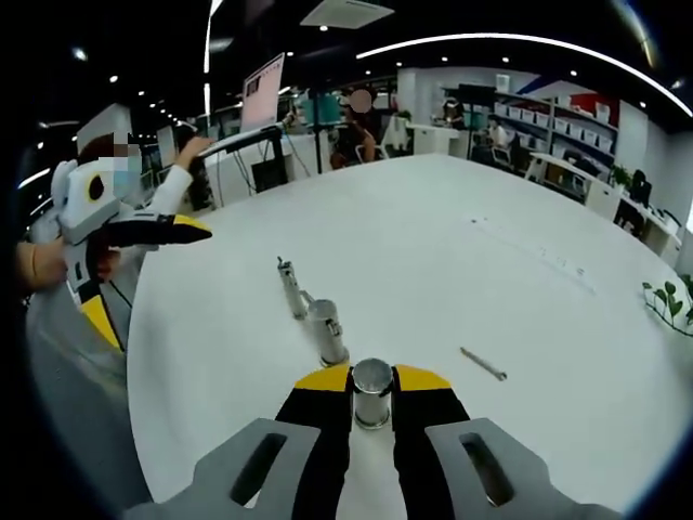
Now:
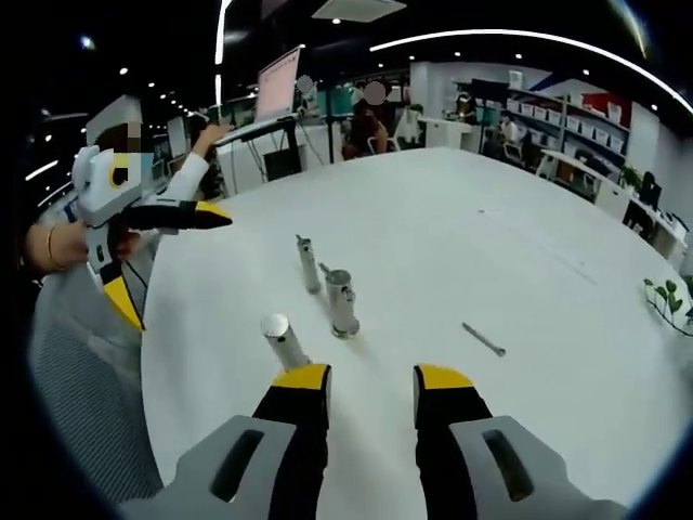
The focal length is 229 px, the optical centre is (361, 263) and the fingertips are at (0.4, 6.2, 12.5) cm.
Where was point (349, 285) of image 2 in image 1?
[334, 317]
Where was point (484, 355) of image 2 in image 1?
[484, 380]
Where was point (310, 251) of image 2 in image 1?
[291, 276]
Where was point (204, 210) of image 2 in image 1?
[182, 224]
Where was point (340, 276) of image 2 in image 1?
[324, 307]
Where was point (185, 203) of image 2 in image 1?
[163, 217]
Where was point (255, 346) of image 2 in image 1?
[240, 371]
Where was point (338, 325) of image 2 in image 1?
[326, 357]
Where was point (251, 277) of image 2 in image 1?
[234, 298]
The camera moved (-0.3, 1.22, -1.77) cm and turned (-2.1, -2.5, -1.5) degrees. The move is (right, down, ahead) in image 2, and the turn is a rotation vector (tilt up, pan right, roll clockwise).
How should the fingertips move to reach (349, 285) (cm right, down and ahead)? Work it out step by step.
In image 1: (334, 317)
Lens distortion: small
Without the rotation = (334, 317) rotated by (2.1, 2.5, 1.5) degrees = (343, 307)
Parallax in y = 307 - 285 = 22 px
Pixels from centre = 307 - 263 = 44 px
Depth = (focal length · move down - pixels from centre · move ahead) / parallax = (229 · 1.22 - 44 · (-1.77)) / 22 = (279.38 - (-77.88)) / 22 = 357.26 / 22 = 16.2 cm
Right of the camera = (x - centre x) · depth / focal length = (349 - 361) · 16.2 / 229 = -0.8 cm
Down from the camera = (y - centre y) · depth / focal length = (285 - 263) · 16.2 / 229 = 1.6 cm
Offset = (right, down, depth) - fingertips = (-0.8, 1.6, 16.2) - (0.4, 6.2, 12.5) = (-1.2, -4.6, 3.7) cm
Would closing now pinch that exact spot? no
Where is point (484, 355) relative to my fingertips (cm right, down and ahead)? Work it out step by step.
In image 1: (484, 380)
Lens distortion: too large to triangulate
Estimated depth ≈ 17.1 cm
Right of the camera ≈ 10.9 cm
Down from the camera ≈ 8.2 cm
Offset = (right, down, depth) - fingertips = (10.9, 8.2, 17.1) - (0.4, 6.2, 12.5) = (10.5, 2.0, 4.6) cm
Would closing now pinch that exact spot? no
